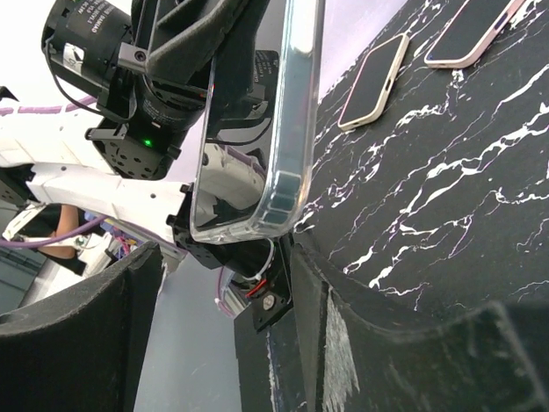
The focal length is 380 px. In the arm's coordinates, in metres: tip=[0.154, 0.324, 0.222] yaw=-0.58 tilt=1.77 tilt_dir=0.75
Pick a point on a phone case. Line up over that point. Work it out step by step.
Phone case: pixel (376, 112)
Where the gripper would land: below the picture
Offset right in the picture ≈ 0.064 m
Offset up in the picture ≈ 0.360 m
Picture right, in the arm's axes = (cos(yaw), sin(yaw)) = (cos(-0.58), sin(-0.58)) = (0.836, -0.548)
Picture up, in the arm's axes = (-sin(yaw), cos(yaw)) = (0.548, 0.836)
Move = offset right * picture right + offset up * picture up = 0.064 * (0.836, -0.548) + 0.360 * (0.548, 0.836) = (0.251, 0.266) m
New position = tip + move = (0.154, 0.324) + (0.251, 0.266) = (0.405, 0.590) m
Length of the move = sqrt(0.251^2 + 0.266^2) = 0.366 m
Lined up to begin with (within 0.02 m)? 0.366 >= 0.02, so no
